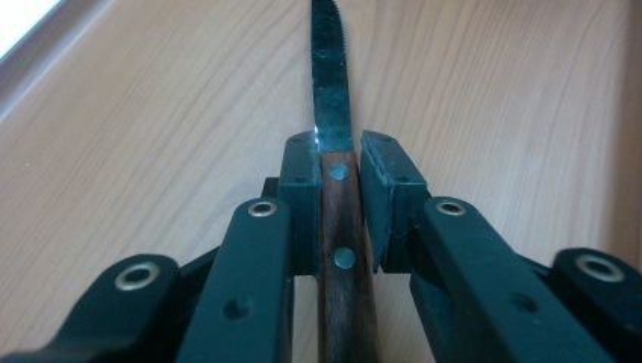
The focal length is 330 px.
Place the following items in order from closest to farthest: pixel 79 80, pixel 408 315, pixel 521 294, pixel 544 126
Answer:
pixel 521 294 < pixel 408 315 < pixel 544 126 < pixel 79 80

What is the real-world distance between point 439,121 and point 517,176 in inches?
1.33

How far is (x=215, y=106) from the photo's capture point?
5.58 inches

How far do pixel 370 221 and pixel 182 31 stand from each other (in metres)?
0.142

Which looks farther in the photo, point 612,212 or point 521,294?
point 612,212

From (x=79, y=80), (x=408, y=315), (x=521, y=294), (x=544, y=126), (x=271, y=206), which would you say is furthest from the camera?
(x=79, y=80)

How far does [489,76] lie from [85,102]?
17.9cm

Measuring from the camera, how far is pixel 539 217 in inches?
4.29

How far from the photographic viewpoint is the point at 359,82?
139 millimetres

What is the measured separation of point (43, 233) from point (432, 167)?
0.488 ft

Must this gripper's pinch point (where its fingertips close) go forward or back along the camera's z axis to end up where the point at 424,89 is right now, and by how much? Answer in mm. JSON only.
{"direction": "forward", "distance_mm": 27}

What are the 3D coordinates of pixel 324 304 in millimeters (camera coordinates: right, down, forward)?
(1, 31, 82)

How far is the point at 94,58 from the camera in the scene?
0.163 m

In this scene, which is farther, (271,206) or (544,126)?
(544,126)

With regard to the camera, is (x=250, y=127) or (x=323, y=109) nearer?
(x=323, y=109)

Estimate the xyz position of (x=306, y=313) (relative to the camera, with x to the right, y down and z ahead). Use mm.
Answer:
(-5, 41, 103)

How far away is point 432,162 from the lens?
0.395ft

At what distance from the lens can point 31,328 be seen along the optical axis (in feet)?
0.360

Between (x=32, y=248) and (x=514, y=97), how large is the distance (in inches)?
7.61

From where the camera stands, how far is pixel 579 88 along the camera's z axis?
12.8 centimetres

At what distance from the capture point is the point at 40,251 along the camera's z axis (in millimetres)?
121

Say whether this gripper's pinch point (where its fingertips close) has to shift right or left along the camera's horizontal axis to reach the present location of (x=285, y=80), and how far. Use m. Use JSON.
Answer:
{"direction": "left", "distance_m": 0.020}

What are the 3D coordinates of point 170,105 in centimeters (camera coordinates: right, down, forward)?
(-6.7, -3.4, 14.5)

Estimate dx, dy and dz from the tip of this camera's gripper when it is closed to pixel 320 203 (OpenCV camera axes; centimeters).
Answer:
(-0.5, 1.0, -2.8)

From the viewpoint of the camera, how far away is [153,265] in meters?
0.061

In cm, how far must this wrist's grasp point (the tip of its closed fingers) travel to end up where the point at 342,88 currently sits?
3.2

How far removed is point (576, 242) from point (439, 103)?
0.067 meters
